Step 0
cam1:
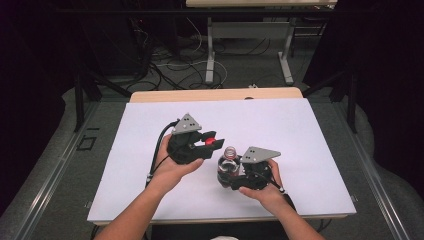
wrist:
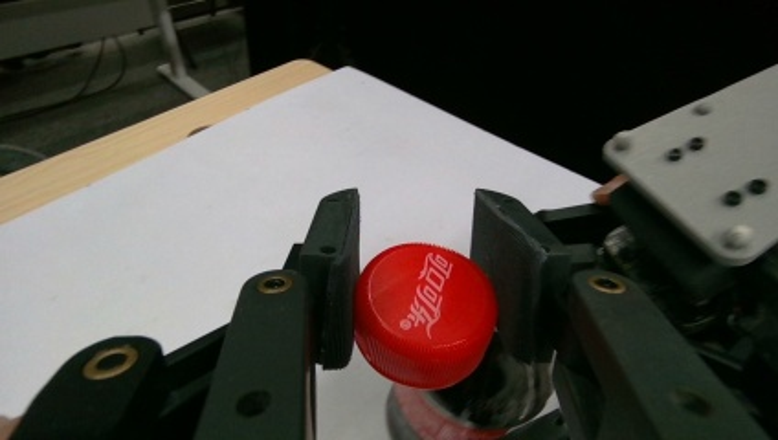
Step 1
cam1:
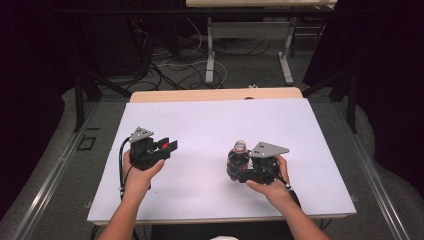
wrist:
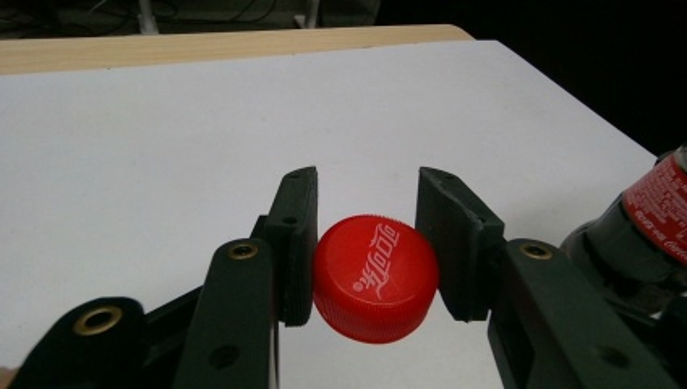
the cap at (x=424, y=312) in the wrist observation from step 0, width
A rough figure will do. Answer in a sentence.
The real width of the cap at (x=424, y=312) in the wrist observation from step 0 is roughly 3 centimetres.
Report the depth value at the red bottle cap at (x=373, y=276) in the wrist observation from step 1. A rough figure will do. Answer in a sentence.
The red bottle cap at (x=373, y=276) in the wrist observation from step 1 is at a depth of 8 centimetres.
